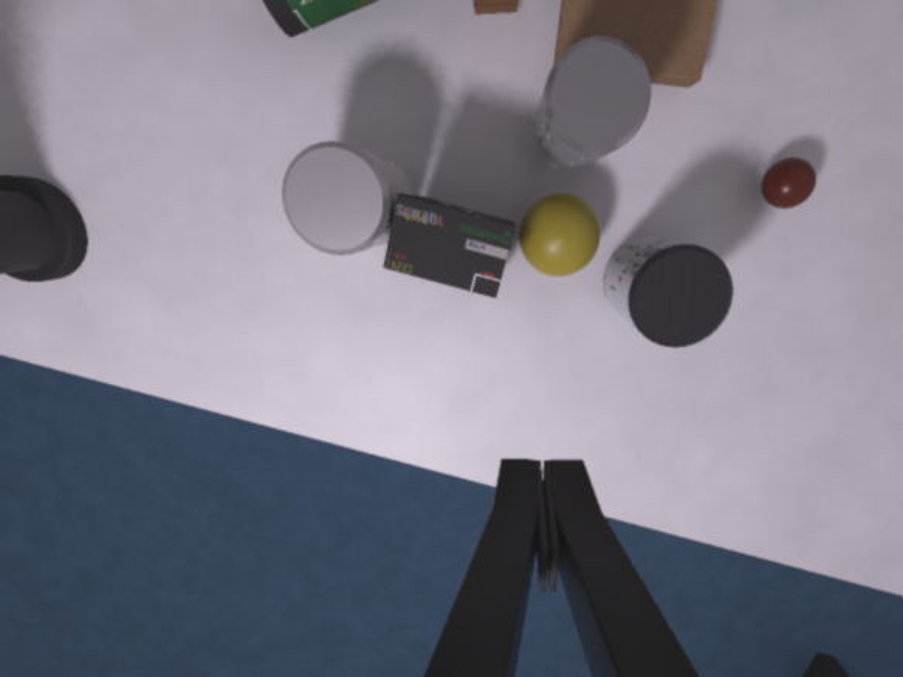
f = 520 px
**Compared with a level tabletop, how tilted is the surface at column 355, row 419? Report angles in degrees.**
0

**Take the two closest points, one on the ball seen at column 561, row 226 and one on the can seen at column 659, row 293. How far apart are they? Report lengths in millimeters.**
19

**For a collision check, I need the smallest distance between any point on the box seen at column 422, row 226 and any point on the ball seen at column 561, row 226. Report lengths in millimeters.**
6

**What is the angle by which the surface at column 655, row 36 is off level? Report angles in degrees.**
0

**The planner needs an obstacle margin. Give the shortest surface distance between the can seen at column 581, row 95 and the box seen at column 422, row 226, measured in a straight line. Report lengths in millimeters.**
58

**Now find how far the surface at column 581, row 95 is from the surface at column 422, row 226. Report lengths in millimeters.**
128

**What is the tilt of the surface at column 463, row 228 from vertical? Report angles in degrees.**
90

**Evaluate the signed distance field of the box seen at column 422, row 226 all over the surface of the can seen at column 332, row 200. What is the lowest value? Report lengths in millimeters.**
5

